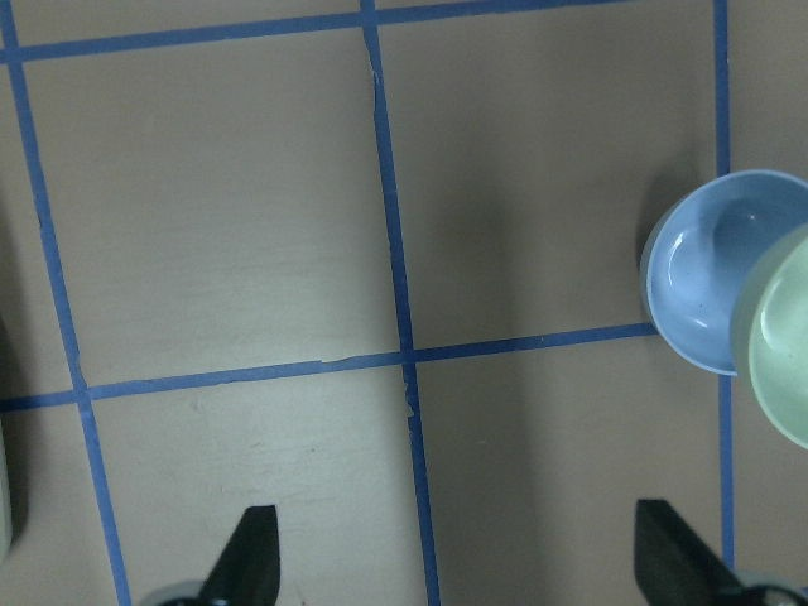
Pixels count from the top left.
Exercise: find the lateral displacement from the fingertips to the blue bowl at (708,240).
right 20.3 centimeters
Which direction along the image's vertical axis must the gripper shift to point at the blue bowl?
up
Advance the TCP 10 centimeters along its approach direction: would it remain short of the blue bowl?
yes
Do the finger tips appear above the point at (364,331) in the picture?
no
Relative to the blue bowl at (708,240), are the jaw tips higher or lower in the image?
lower
